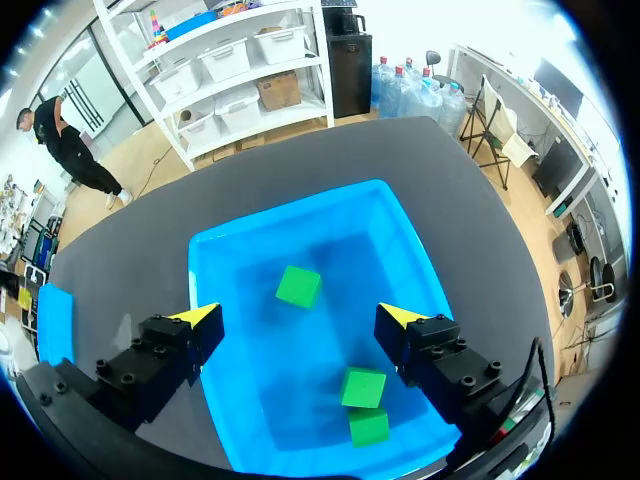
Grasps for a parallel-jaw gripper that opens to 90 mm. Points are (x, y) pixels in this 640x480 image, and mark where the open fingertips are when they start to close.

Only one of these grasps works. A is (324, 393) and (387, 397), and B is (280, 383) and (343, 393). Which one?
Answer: A

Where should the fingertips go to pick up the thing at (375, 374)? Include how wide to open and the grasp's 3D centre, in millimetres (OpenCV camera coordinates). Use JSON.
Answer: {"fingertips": [[331, 377], [389, 385]], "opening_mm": 51, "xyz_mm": [44, 126, 142]}

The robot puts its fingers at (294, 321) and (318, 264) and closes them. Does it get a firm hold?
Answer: Yes

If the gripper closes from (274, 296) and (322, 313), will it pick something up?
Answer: Yes

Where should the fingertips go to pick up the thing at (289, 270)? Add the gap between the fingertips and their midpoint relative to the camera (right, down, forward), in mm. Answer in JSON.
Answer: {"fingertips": [[277, 283], [330, 300]], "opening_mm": 52, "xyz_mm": [-4, 52, 187]}

